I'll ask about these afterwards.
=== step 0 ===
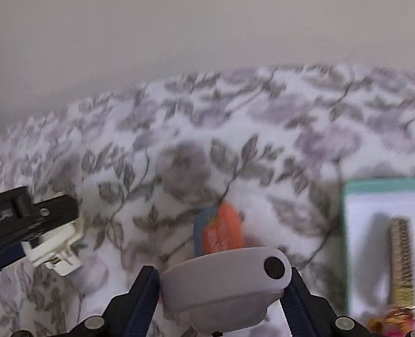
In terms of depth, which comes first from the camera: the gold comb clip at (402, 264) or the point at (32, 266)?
gold comb clip at (402, 264)

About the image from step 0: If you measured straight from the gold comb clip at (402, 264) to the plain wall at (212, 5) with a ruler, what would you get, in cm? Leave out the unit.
37.4

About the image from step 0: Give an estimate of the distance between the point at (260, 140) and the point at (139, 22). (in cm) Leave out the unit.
28.1

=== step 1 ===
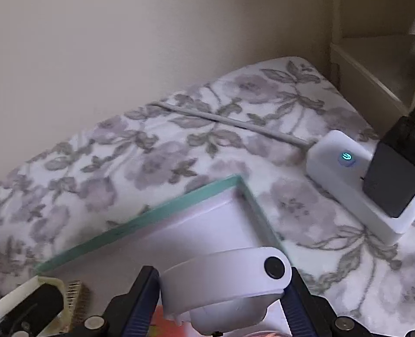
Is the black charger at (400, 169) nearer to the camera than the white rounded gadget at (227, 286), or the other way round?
white rounded gadget

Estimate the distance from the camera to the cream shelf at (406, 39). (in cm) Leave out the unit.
38.8

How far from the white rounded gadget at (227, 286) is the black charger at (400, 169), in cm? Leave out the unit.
13.4

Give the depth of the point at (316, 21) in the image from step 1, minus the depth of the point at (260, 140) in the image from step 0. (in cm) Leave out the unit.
8.9

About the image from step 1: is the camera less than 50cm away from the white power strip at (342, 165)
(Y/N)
Y

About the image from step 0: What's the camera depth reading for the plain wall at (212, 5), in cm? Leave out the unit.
32.9

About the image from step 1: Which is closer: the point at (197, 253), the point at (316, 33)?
point at (197, 253)

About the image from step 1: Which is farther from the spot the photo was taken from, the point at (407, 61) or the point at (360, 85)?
point at (407, 61)

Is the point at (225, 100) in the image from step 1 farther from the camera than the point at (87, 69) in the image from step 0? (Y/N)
N

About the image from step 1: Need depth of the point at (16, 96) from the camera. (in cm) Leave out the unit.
32.3

